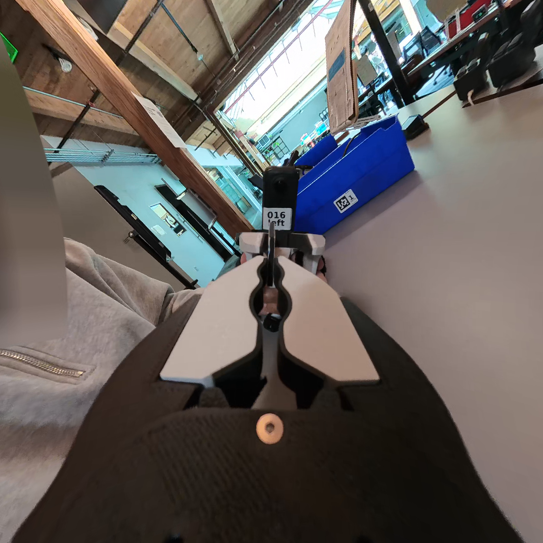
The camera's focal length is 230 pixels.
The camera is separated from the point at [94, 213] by 147.1 in.
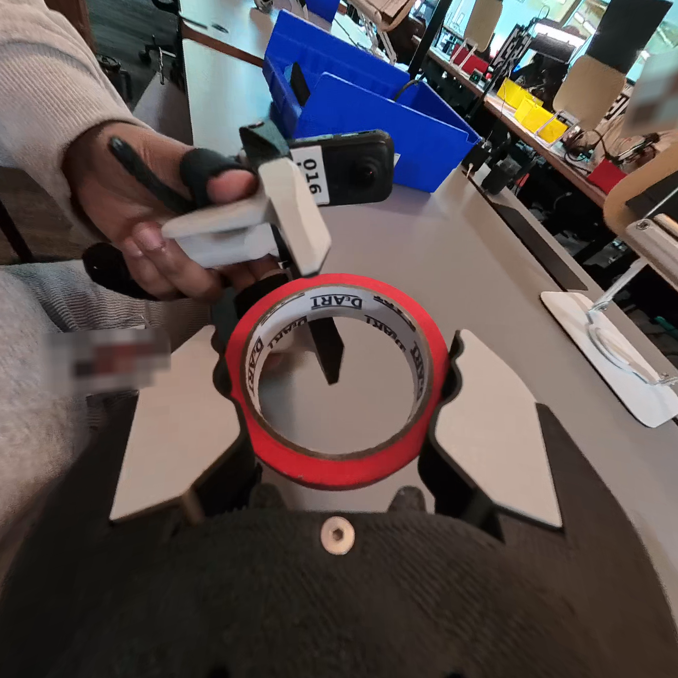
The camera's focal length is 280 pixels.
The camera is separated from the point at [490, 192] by 26.3 in.
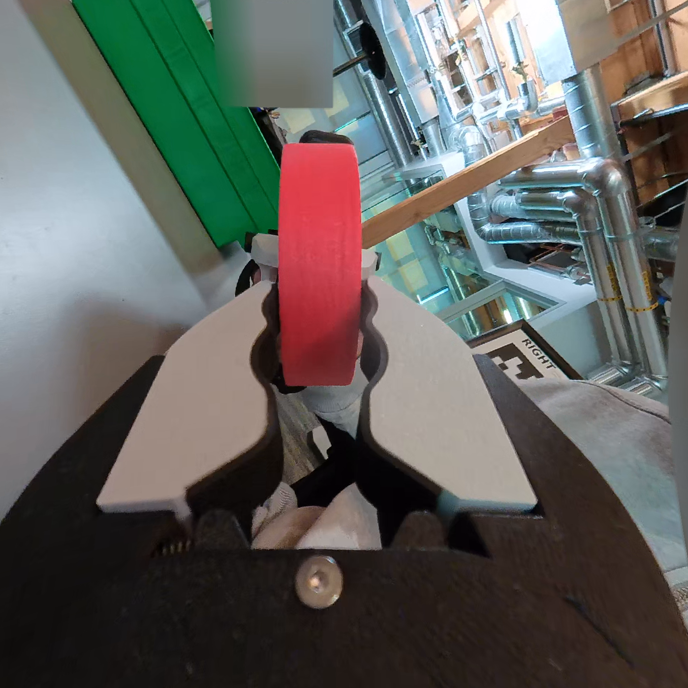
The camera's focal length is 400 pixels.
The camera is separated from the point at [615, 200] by 91.8 in.
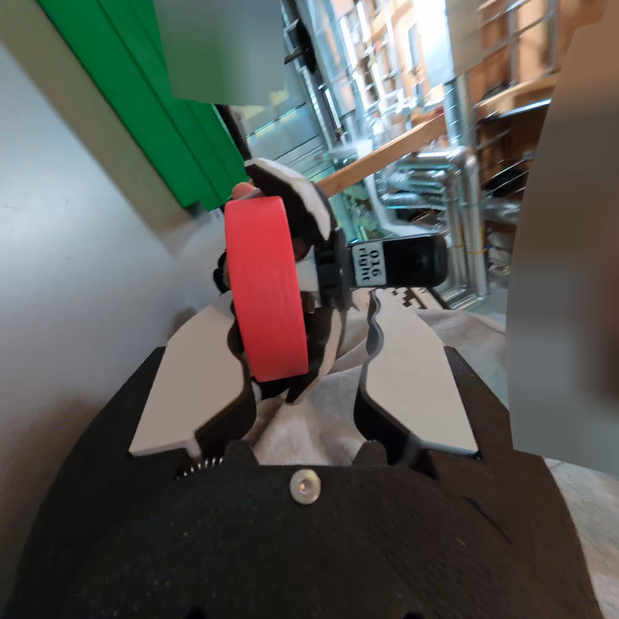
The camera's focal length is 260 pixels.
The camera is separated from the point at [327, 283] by 8.4 in.
